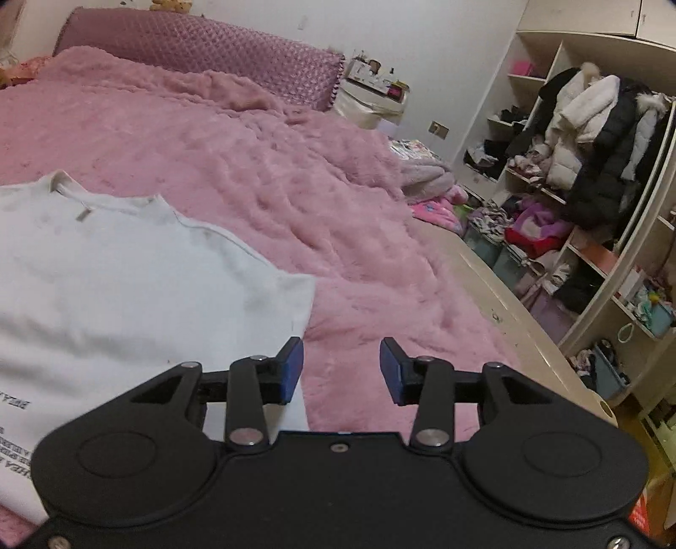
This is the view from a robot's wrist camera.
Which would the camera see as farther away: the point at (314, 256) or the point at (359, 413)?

The point at (314, 256).

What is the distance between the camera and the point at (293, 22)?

5.5 feet.

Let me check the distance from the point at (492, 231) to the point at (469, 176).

2.0 feet.

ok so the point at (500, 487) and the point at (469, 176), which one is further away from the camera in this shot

The point at (469, 176).

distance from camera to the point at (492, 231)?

6.0 feet.

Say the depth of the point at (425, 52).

6.8 feet.

